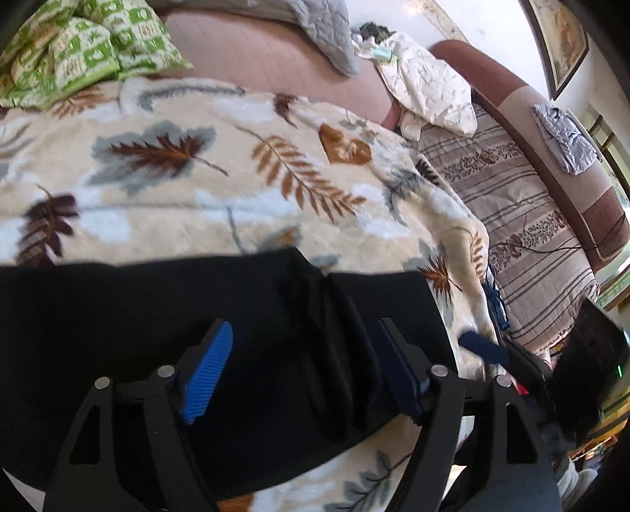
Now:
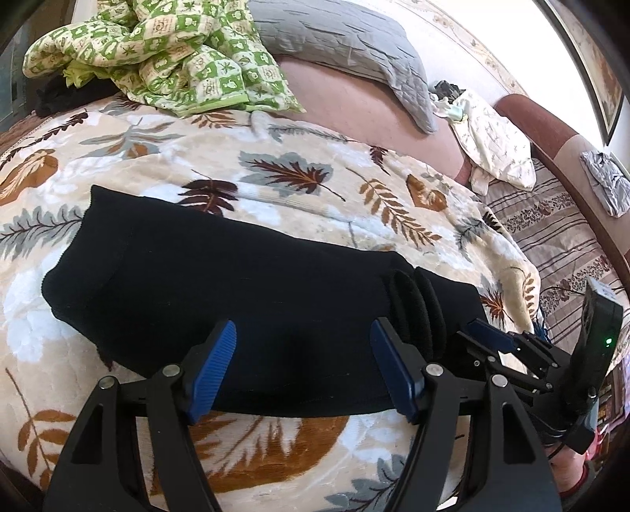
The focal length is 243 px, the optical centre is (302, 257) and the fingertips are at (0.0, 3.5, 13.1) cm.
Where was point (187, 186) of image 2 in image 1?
[28, 214]
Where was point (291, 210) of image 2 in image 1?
[145, 213]
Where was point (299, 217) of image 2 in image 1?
[154, 222]
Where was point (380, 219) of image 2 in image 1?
[279, 191]
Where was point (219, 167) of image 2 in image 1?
[67, 172]
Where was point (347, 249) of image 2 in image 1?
[212, 260]
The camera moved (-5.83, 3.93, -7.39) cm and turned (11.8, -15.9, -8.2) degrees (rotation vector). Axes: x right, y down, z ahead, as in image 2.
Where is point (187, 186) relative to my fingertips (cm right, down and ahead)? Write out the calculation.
Match in image 1: (28, 214)
Lens distortion: too large to triangulate
Depth ≈ 23.0 cm
Right of the camera ≈ -12.3 cm
Down from the camera ≈ -7.6 cm
Offset = (right, down, depth) − fingertips = (-12.3, -7.6, 23.0) − (0.0, 3.5, 13.1) = (-12.3, -11.1, 9.9) cm
Is that point where the fingertips would close? no
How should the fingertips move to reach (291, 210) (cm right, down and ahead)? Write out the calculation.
Match in image 1: (145, 213)
Lens distortion: too large to triangulate
Depth ≈ 26.7 cm
Right of the camera = (x − centre x) × depth / focal length = (291 − 302) × 26.7 / 243 = -1.2 cm
Down from the camera = (y − centre y) × depth / focal length = (210 − 257) × 26.7 / 243 = -5.2 cm
Offset = (right, down, depth) − fingertips = (-1.2, -5.2, 26.7) − (0.0, 3.5, 13.1) = (-1.2, -8.7, 13.6) cm
Is that point where the fingertips would close? no
